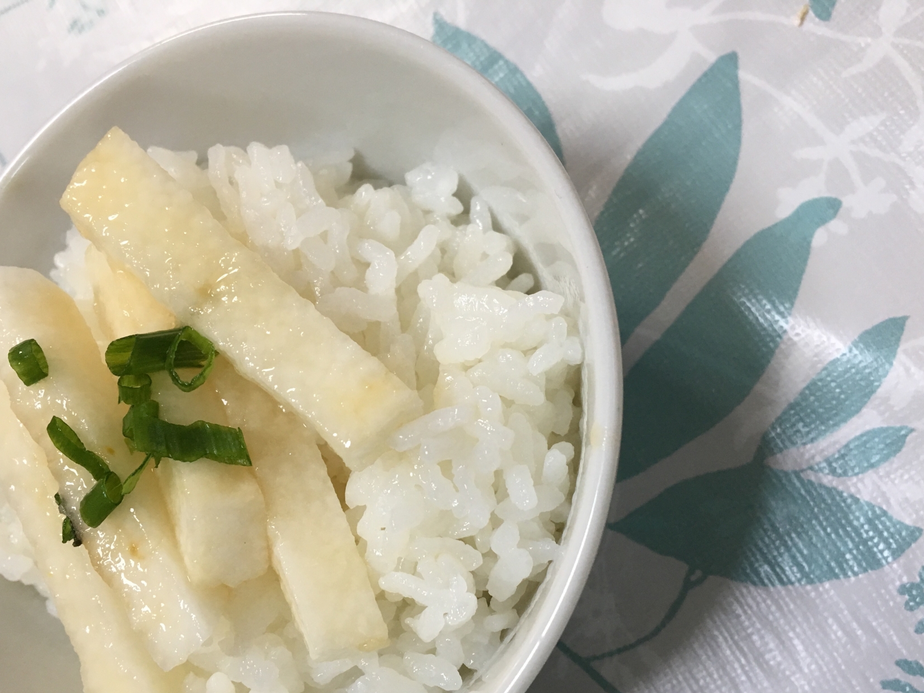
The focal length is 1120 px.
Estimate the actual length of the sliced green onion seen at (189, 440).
around 1.7 centimetres
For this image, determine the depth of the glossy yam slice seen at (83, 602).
around 16.3 centimetres
